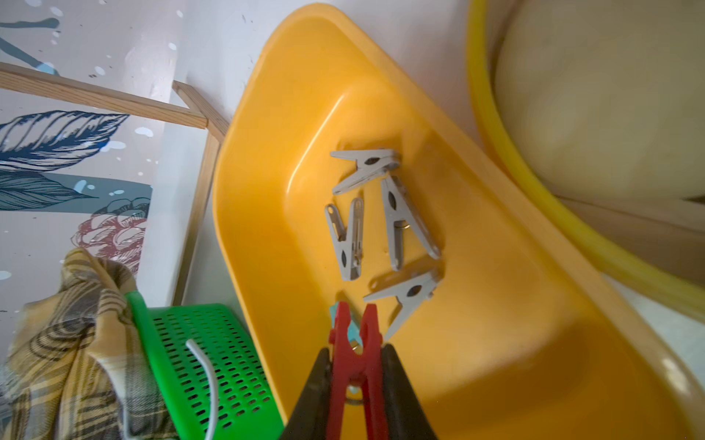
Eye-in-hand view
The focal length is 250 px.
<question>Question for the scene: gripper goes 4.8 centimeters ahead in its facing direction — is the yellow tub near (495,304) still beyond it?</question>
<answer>No</answer>
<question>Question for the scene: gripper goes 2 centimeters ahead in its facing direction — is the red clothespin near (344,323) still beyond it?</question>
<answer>No</answer>
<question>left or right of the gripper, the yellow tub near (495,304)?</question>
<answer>Right</answer>
